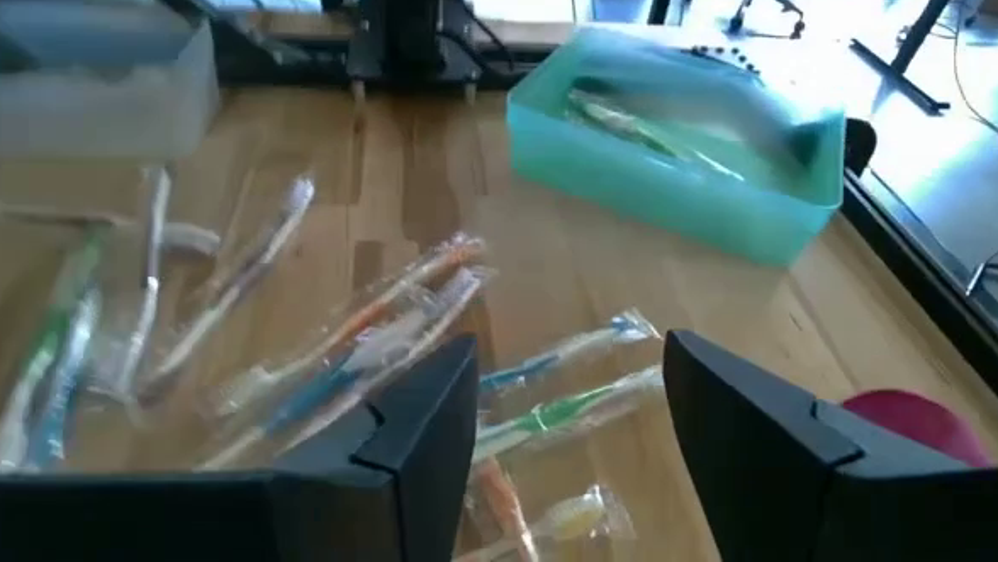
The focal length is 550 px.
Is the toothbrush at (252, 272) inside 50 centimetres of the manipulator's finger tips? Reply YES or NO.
YES
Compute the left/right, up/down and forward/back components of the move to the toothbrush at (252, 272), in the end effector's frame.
19.0 centimetres to the left, 7.9 centimetres down, 23.1 centimetres forward
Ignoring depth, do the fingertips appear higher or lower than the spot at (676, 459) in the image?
higher
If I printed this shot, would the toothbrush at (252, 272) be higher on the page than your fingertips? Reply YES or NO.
YES
